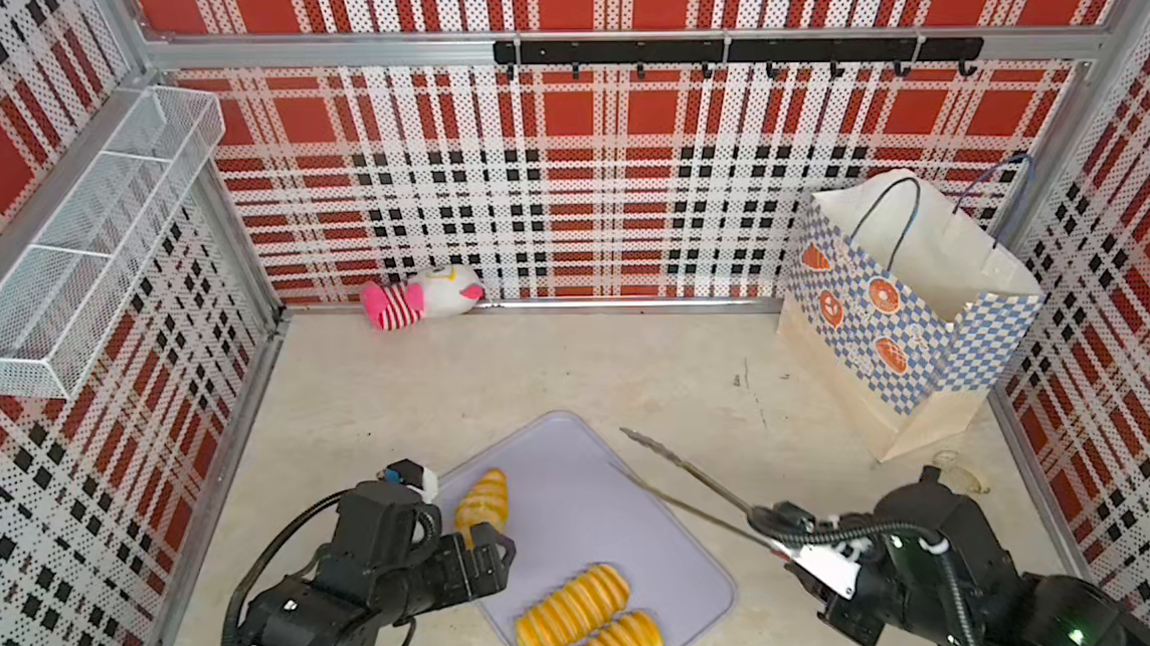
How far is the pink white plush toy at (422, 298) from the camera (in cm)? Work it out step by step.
Opposite edges: (363, 310), (482, 285)
Actual size: about 18.7 cm
Size in pixels = sqrt((482 - 363)^2 + (310 - 285)^2) = 122 px
Focal length: about 740 px
Depth = focal length * actual size / size in pixels = 740 * 18.7 / 122 = 113.4 cm
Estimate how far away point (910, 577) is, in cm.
52.8
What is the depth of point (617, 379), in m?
1.144
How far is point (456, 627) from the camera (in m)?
0.891
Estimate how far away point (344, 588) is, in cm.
58.8
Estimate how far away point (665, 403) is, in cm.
111.3
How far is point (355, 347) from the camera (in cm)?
118.4
